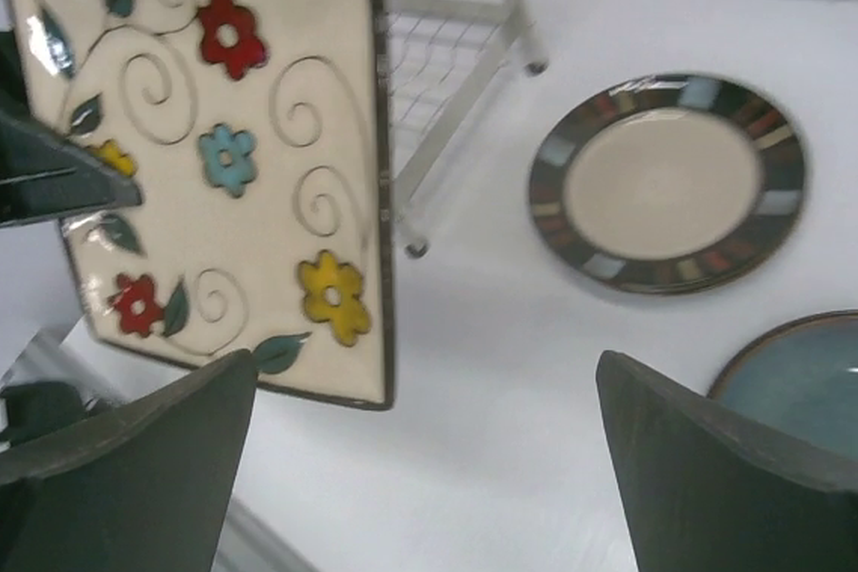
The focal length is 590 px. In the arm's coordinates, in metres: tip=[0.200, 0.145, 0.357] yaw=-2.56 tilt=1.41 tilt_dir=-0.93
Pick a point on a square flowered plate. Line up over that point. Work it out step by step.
Square flowered plate: pixel (216, 67)
Going straight down, the gripper lands at: (605, 540)
Offset right in the image ≈ -0.103 m
Offset up in the image ≈ 0.166 m
Image right, in the arm's axes = (cos(yaw), sin(yaw)) = (cos(-2.56), sin(-2.56)) = (-0.836, -0.549)
Image up, in the arm's axes = (-sin(yaw), cos(yaw)) = (0.549, -0.836)
Move = offset right × image right + offset up × image up = -0.103 × (-0.836, -0.549) + 0.166 × (0.549, -0.836) = (0.177, -0.082) m
New position = tip + move = (0.200, 0.145) + (0.177, -0.082) = (0.377, 0.063) m
Distance to move = √(0.177² + (-0.082)²) = 0.195 m
Lined up before moving (within 0.02 m)? 0.195 ≥ 0.02, so no
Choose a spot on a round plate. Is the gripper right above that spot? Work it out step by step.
Round plate: pixel (668, 180)
Going straight down, the gripper lands at: (605, 540)
Offset right in the image ≈ 0.101 m
Offset up in the image ≈ 0.282 m
Image right, in the arm's axes = (cos(yaw), sin(yaw)) = (cos(-2.56), sin(-2.56)) = (-0.836, -0.549)
Image up, in the arm's axes = (-sin(yaw), cos(yaw)) = (0.549, -0.836)
Move = offset right × image right + offset up × image up = 0.101 × (-0.836, -0.549) + 0.282 × (0.549, -0.836) = (0.070, -0.291) m
New position = tip + move = (0.200, 0.145) + (0.070, -0.291) = (0.270, -0.146) m
Distance to move = √(0.070² + (-0.291)²) = 0.299 m
Lined up (within 0.02 m)? 0.299 ≥ 0.02, so no
